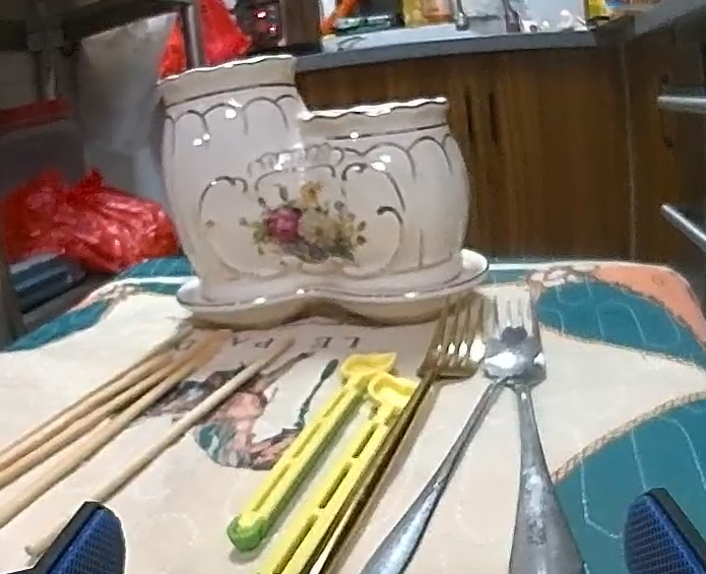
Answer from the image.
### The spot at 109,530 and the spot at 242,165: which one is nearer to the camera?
The spot at 109,530

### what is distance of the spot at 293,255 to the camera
34.2 centimeters

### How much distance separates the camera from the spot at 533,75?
156.2 centimeters

